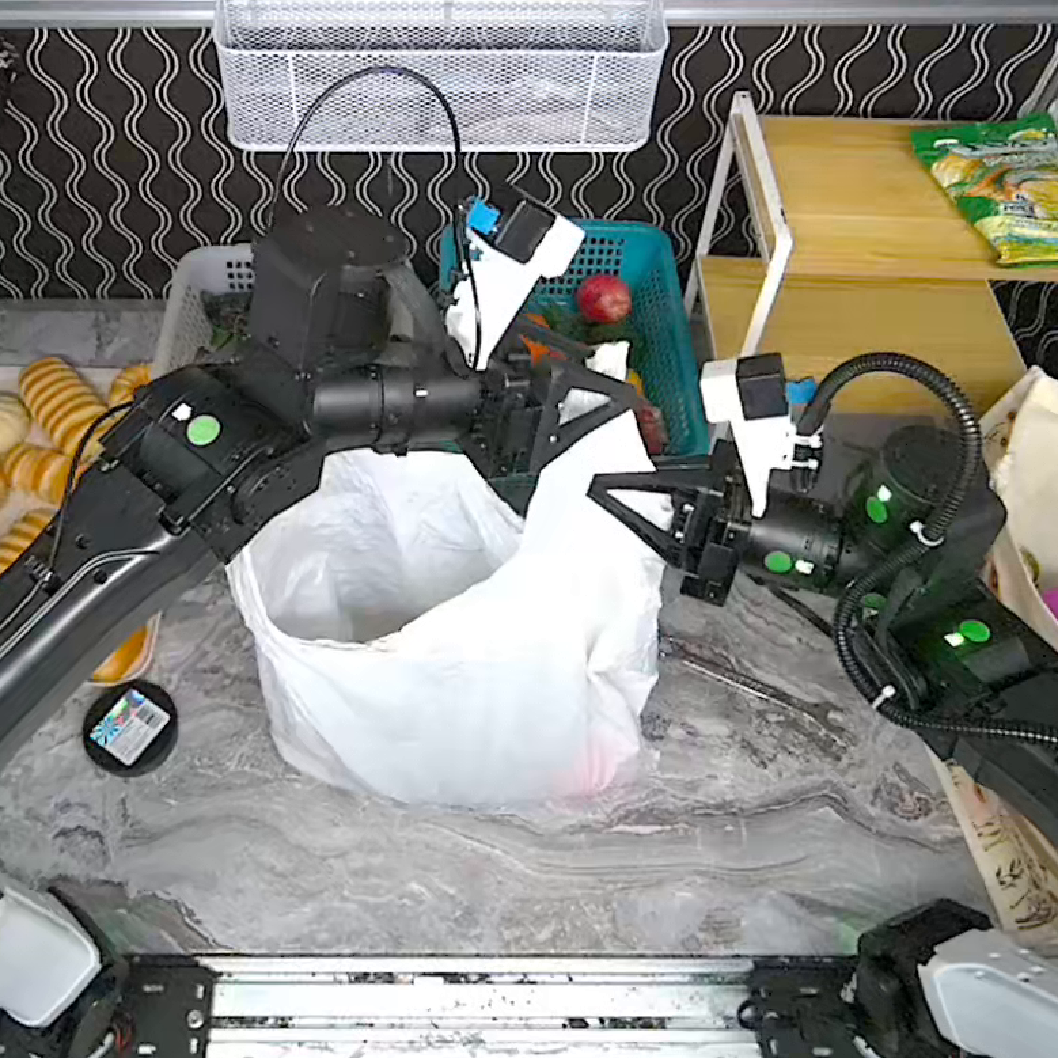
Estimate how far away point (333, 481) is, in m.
0.769
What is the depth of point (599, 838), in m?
0.850
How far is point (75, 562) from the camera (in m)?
0.441
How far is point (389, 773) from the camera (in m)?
0.811
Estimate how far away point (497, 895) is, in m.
0.820
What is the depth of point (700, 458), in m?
0.645
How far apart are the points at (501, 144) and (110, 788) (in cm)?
66.7
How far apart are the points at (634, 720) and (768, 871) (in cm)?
16.9
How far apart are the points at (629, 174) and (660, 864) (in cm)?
70.6
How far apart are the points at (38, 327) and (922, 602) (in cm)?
99.5
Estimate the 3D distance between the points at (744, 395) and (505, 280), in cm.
17.2
